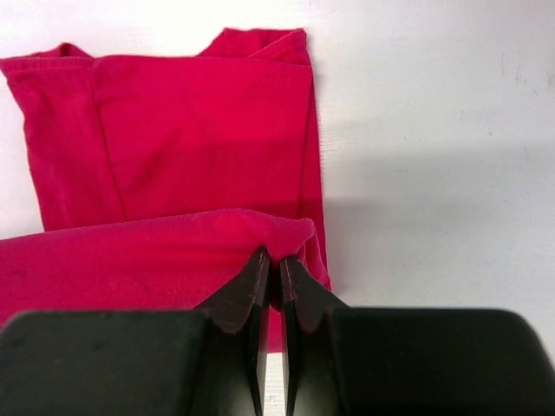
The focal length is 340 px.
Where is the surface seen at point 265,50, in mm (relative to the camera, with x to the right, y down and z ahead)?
(-6, -117, 255)

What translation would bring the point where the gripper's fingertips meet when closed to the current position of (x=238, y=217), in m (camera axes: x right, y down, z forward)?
(-0.016, -0.016, 0.003)

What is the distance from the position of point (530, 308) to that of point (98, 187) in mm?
344

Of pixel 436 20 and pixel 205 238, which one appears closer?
pixel 205 238

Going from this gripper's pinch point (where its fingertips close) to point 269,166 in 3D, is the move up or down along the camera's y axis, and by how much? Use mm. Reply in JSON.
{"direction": "up", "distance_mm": 51}

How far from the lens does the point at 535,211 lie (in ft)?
0.80

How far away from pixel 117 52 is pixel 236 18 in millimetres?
101

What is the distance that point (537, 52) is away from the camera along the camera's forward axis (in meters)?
0.23

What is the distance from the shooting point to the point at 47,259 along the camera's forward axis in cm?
15.6

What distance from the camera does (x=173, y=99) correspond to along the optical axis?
0.27 meters

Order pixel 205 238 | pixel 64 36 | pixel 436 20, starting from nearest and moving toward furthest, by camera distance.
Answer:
pixel 205 238 → pixel 436 20 → pixel 64 36

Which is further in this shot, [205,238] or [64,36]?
[64,36]

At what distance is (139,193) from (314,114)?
15.2 cm

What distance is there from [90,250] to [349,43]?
0.22 meters

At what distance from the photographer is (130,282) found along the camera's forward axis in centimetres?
15.2

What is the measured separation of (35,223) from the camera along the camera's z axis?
0.30 meters

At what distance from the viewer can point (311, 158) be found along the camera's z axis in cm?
26.0

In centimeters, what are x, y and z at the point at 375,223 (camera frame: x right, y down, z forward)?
(7.7, 1.3, 26.0)

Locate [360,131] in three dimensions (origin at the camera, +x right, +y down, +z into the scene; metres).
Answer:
(0.064, -0.056, 0.255)

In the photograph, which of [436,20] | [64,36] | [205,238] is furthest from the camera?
[64,36]

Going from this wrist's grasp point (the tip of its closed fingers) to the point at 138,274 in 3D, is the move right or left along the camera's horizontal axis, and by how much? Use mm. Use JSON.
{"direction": "left", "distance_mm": 61}

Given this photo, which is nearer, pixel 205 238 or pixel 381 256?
pixel 205 238

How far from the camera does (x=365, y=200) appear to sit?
0.850 ft

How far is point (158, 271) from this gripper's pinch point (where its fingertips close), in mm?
53

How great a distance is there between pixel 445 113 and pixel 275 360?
0.727 feet

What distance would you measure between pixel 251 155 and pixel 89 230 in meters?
0.13

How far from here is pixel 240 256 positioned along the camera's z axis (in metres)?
0.15
